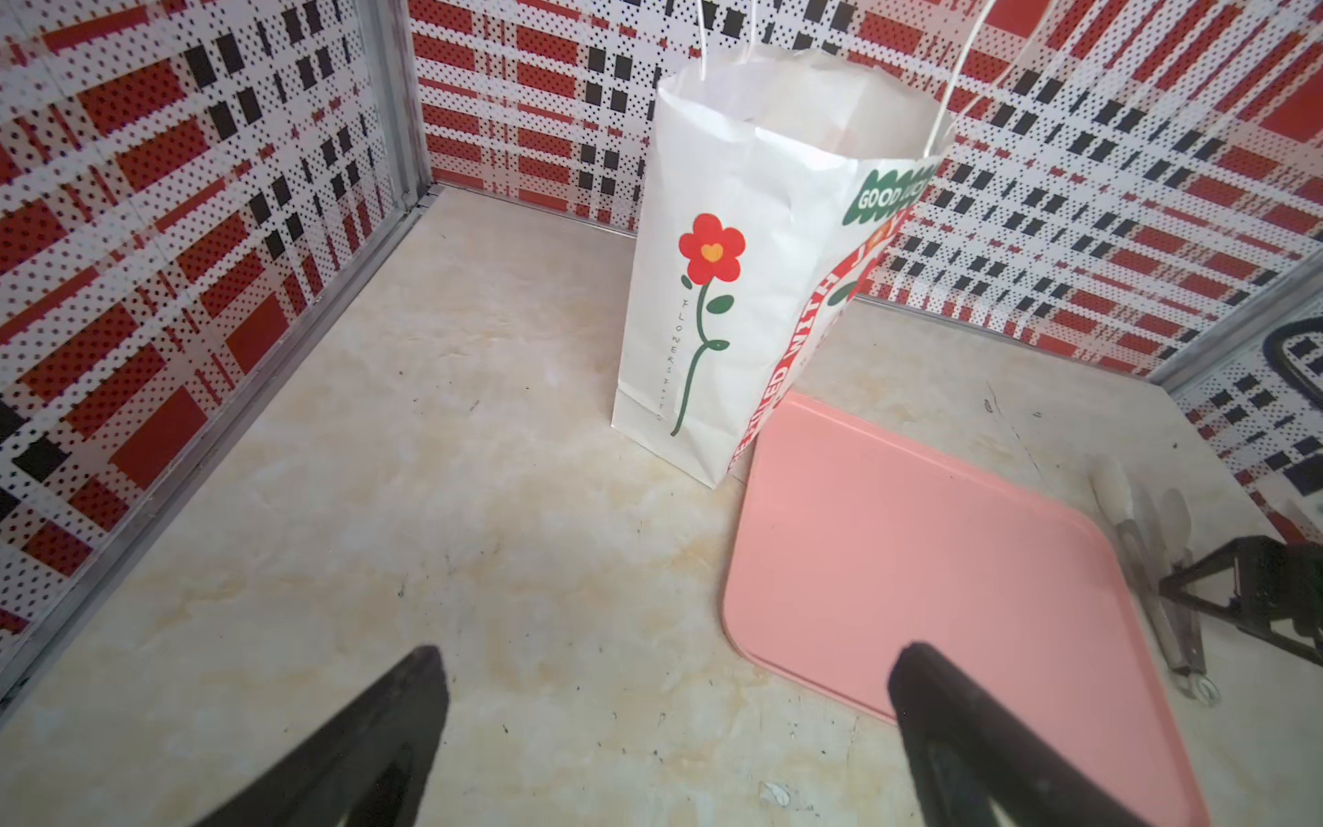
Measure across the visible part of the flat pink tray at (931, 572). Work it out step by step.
Physical size ≈ 38.9 cm
Opposite edges: (740, 514), (1165, 692)
Size in pixels = sqrt((1165 - 740)^2 + (692 - 514)^2) = 461 px
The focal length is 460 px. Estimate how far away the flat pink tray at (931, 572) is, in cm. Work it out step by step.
Depth = focal length * physical size / size in pixels = 460 * 38.9 / 461 = 38.8 cm
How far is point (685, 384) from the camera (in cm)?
34.7
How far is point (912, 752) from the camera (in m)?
0.080
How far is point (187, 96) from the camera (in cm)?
32.4
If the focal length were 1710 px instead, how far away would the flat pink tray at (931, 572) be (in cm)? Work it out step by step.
Depth = focal length * physical size / size in pixels = 1710 * 38.9 / 461 = 144.3 cm
